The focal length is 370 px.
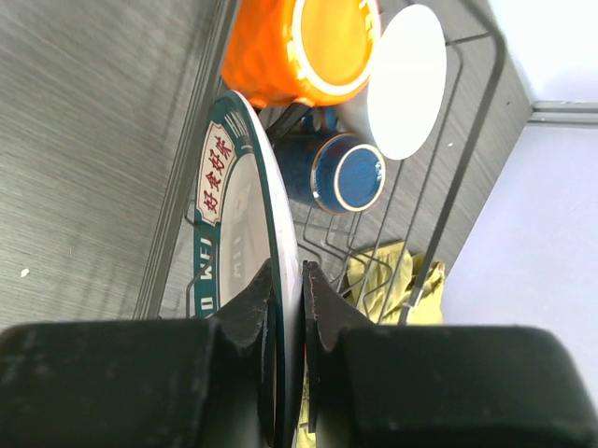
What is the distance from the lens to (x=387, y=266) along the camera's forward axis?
43.0 cm

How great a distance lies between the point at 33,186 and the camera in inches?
9.38

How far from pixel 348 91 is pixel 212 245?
5.09 inches

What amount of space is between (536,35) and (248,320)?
0.635 meters

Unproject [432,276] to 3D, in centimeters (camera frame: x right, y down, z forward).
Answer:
(17.3, 7.0, 48.1)

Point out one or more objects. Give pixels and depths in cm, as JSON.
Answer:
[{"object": "glossy orange mug", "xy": [304, 42], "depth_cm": 20.4}, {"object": "small dark-blue cup", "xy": [346, 175], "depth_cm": 26.0}]

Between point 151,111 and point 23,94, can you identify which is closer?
point 23,94

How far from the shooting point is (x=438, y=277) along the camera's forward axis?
49.6 cm

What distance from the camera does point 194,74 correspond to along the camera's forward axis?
0.919 ft

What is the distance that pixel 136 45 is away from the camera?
252 mm

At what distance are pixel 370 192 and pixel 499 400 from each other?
253 millimetres

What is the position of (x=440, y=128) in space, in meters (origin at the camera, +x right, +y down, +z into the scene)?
(0.183, -0.124, 0.476)

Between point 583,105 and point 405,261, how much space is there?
0.425 metres

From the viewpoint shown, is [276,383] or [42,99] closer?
[276,383]

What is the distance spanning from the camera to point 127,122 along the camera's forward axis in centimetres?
26.2

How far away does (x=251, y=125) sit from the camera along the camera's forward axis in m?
0.131

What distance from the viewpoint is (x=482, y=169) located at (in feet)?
1.860

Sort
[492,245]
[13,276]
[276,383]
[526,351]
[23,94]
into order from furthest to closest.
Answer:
[492,245]
[13,276]
[23,94]
[276,383]
[526,351]
